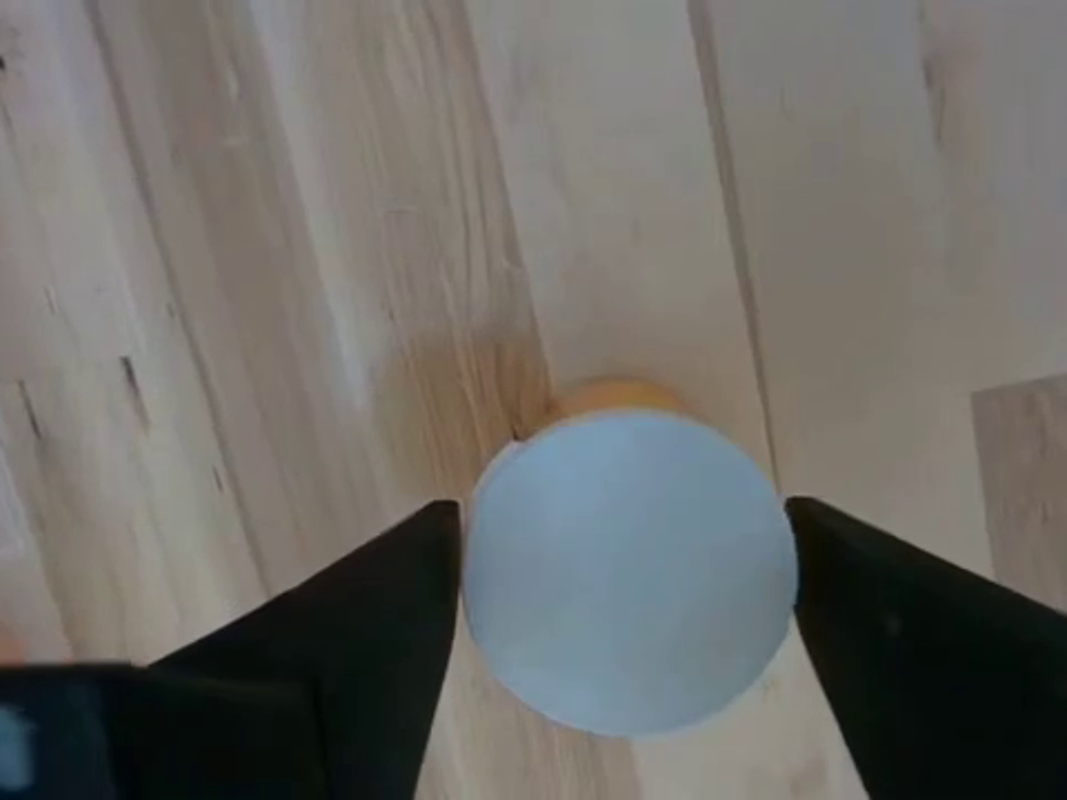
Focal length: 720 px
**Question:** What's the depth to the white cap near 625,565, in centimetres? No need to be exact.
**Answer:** 10

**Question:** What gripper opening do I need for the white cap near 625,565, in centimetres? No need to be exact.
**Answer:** 5

